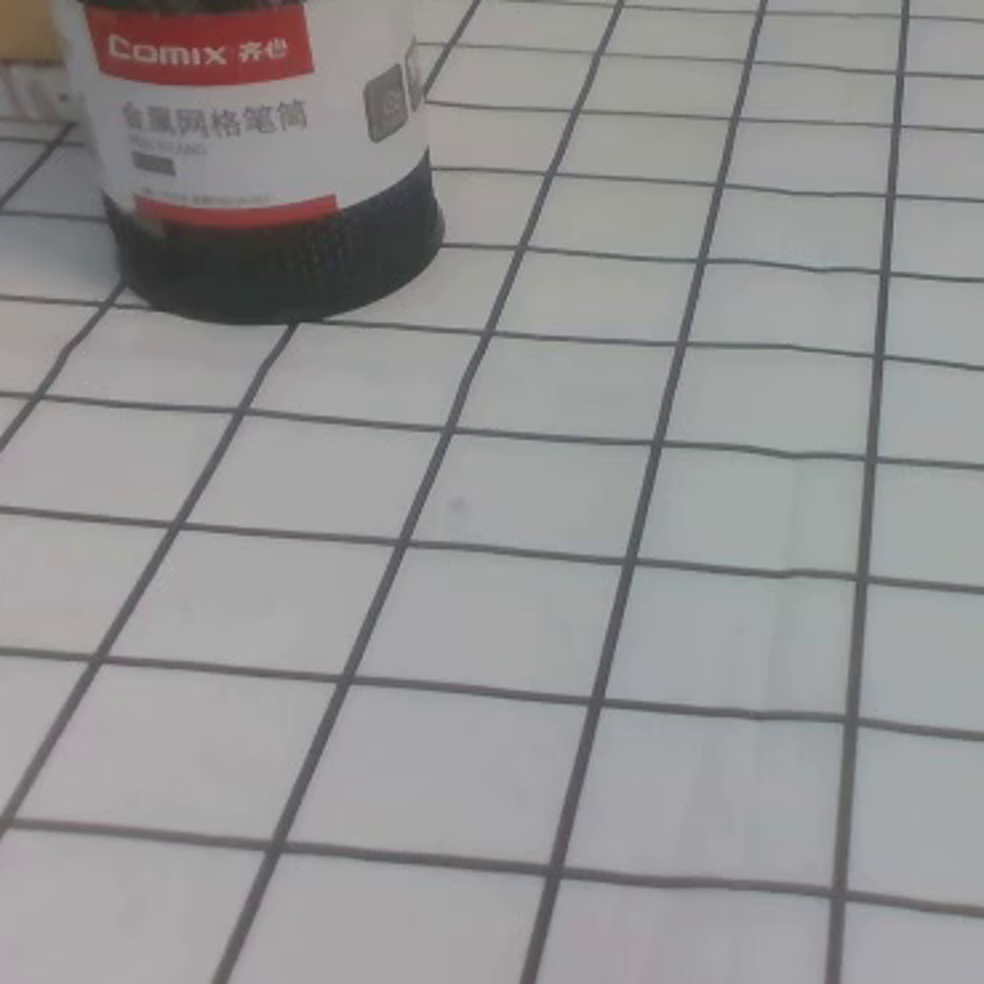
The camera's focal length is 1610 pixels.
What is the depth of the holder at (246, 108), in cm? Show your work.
Real size ≈ 7.6 cm
Edges: (77, 100), (417, 70)
Size in the image = √((417 - 77)² + (100 - 70)²) = 341 px
Depth = focal length · real size / size in the image = 1610 · 7.6 / 341 = 35.9 cm
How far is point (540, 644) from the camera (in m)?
0.311
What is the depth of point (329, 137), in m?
0.371
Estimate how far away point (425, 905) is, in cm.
26.6
